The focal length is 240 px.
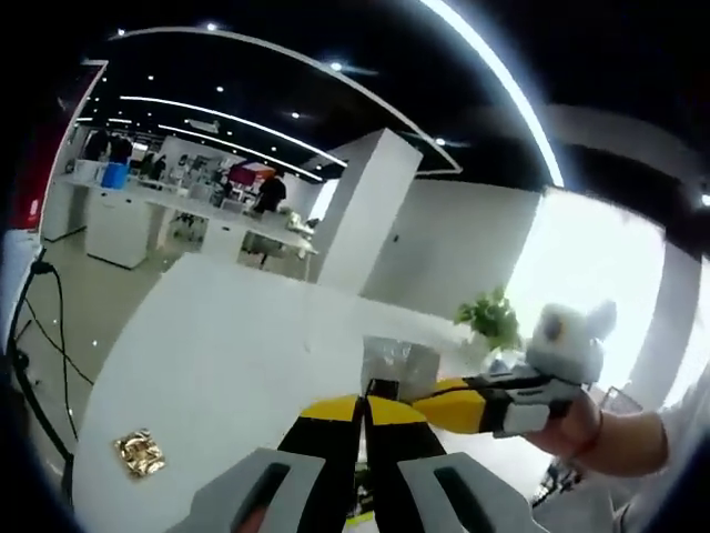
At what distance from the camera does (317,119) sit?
10.159 ft

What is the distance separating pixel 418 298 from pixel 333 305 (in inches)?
89.48

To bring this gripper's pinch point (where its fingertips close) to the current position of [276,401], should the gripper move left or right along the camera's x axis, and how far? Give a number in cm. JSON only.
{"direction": "left", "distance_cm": 15.1}

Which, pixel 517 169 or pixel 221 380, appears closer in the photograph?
pixel 221 380

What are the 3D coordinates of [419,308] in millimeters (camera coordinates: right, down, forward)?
(721, 249, 3021)

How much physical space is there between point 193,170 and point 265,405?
568.8 centimetres

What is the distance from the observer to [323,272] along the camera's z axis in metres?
2.815

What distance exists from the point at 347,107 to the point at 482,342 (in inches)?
128.69

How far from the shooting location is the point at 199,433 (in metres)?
0.213

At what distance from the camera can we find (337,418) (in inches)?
3.17

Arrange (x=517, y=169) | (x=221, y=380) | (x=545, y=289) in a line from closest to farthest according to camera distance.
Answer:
1. (x=221, y=380)
2. (x=545, y=289)
3. (x=517, y=169)

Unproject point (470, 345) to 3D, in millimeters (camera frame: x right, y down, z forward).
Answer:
(524, 280, 1055)

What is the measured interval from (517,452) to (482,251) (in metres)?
2.454

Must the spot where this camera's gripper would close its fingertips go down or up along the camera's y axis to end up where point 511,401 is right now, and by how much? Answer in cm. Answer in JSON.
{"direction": "down", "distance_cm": 2.3}

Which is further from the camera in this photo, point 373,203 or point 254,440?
point 373,203

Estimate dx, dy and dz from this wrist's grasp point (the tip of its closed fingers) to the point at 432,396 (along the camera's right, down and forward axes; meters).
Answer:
(0.046, 0.019, 0.012)

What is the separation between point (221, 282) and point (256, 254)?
2793 millimetres

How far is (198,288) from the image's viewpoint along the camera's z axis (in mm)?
574

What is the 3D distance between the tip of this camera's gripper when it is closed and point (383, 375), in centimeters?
1.3

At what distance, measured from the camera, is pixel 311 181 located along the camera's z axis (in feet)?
16.710

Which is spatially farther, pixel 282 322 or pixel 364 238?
pixel 364 238

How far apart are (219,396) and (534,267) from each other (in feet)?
8.674

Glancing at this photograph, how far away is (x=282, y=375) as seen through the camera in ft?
1.400

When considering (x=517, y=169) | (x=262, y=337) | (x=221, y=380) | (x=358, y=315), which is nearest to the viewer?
(x=221, y=380)

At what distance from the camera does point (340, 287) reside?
300.3 cm

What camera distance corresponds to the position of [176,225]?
10.163 ft

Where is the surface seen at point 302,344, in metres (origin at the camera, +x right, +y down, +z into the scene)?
(-0.160, 0.142, 0.573)
